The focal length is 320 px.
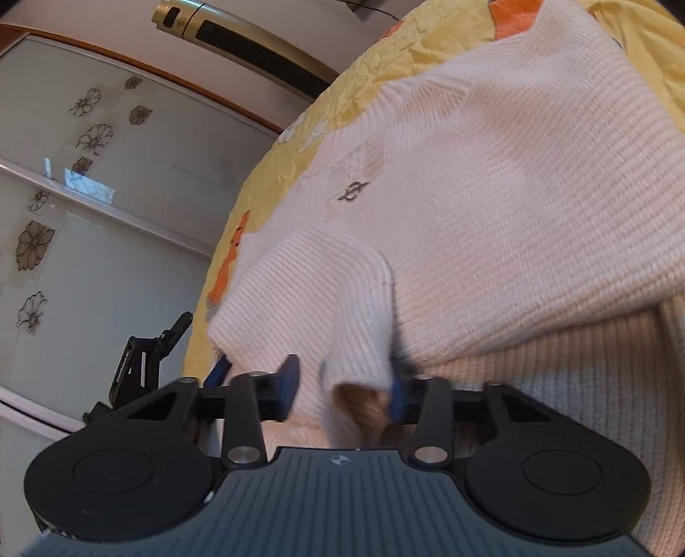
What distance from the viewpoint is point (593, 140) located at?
9.0 centimetres

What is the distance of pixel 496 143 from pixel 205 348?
0.49 meters

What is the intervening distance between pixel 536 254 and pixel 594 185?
0.04m

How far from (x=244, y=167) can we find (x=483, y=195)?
1.28 m

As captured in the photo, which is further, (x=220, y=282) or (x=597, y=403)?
(x=220, y=282)

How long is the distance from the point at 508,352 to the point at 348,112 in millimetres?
334

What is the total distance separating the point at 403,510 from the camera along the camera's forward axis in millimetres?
42

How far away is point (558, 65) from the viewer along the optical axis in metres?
0.11

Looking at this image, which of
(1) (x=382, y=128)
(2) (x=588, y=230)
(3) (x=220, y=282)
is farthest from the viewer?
(3) (x=220, y=282)

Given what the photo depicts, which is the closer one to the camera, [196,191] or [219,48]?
[219,48]

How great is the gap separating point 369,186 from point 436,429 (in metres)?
0.21

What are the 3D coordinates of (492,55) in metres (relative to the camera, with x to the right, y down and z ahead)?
(0.107, -0.160, 0.158)

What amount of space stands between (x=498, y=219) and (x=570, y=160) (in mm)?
45

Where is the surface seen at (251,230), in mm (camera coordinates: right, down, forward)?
(-144, -94, 508)

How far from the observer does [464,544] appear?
0.110 ft

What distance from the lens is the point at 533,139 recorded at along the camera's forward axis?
0.12m

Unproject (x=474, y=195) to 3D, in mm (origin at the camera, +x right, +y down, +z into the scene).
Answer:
(69, -46, 146)

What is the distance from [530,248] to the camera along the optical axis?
0.364ft

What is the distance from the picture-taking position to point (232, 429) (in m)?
0.07

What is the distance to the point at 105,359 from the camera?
73.9 cm

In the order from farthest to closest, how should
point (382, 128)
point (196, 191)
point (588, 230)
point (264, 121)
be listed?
point (264, 121), point (196, 191), point (382, 128), point (588, 230)

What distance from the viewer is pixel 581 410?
7.5 cm

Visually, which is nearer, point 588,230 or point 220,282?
point 588,230
